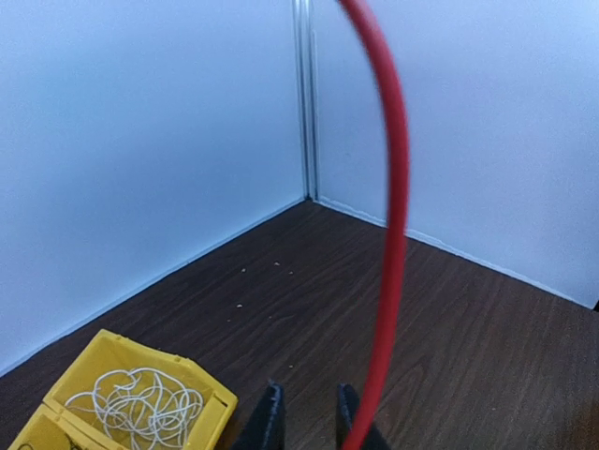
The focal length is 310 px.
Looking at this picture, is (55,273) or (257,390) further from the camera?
(55,273)

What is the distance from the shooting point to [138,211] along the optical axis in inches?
18.72

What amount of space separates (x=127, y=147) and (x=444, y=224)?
58.5 centimetres

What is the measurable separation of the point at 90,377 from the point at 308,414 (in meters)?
0.25

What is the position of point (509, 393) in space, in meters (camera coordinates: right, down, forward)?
(0.243, 0.191, 0.292)

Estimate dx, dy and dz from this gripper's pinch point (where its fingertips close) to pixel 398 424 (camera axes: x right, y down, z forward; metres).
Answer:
(0.096, 0.150, 0.192)

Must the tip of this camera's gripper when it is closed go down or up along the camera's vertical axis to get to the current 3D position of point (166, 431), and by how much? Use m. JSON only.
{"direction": "down", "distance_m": 0.157}

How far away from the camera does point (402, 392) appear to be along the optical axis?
0.32 metres

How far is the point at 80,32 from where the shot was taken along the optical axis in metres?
0.30

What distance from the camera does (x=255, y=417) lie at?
0.07 meters

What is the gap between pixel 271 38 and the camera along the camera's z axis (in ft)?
1.81

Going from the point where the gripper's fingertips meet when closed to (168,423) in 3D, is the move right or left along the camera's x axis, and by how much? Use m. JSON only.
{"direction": "left", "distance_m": 0.149}

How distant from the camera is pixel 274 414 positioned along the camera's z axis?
72mm

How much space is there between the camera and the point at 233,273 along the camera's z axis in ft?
1.72

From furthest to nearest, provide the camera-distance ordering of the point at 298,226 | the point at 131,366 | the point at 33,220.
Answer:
the point at 298,226 → the point at 33,220 → the point at 131,366

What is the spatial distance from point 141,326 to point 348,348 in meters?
0.30

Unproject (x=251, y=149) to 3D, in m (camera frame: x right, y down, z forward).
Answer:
(-0.113, -0.172, 0.616)

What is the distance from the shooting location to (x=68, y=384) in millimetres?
242

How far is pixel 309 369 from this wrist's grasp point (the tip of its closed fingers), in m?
0.29

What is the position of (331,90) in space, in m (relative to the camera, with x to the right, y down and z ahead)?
(0.053, -0.311, 0.633)

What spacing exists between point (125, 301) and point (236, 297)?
197 millimetres

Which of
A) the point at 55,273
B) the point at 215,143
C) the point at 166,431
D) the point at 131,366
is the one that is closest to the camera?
the point at 166,431

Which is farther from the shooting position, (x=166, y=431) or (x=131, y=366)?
(x=131, y=366)

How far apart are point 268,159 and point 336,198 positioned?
0.19 metres

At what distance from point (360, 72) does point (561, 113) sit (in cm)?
38.1

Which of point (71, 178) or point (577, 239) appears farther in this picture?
point (577, 239)

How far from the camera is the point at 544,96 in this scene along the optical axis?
358 millimetres
